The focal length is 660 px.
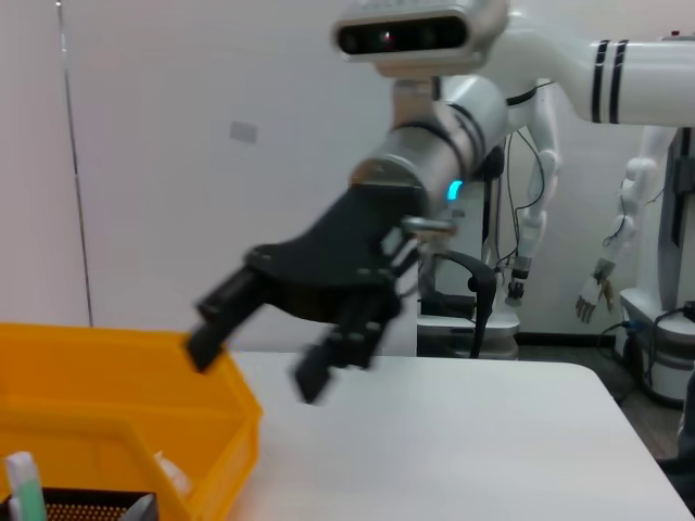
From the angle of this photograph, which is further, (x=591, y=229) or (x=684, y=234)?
(x=591, y=229)

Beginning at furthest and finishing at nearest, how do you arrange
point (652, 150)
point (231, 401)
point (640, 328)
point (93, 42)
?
point (640, 328) > point (652, 150) > point (93, 42) > point (231, 401)

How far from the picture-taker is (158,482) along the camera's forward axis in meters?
0.380

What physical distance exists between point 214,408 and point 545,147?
195.1cm

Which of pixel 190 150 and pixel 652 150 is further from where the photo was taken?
pixel 652 150

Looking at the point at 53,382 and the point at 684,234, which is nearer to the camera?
the point at 53,382

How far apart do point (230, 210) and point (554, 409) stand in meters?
0.410

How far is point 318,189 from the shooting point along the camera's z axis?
0.754 metres

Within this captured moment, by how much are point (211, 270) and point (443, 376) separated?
0.297 meters

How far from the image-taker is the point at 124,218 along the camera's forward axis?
2.554ft

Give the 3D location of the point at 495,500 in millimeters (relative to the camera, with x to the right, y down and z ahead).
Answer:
(115, 177, 495)

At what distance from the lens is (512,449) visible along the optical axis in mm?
566

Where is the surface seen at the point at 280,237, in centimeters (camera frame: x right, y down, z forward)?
(-6.9, -3.1, 77.1)

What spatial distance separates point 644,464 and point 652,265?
224.4 cm

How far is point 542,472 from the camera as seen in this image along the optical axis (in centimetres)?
53.1

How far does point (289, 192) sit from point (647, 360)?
2.152 meters

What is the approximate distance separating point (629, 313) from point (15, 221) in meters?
2.519

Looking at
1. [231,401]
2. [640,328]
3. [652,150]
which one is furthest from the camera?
[640,328]

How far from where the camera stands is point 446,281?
2632 millimetres

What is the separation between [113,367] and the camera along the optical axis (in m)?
0.510

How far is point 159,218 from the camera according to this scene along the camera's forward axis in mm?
776

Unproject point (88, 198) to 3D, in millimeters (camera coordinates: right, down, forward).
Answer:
(-293, -76, 775)

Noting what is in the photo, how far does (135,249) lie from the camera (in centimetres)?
78.6
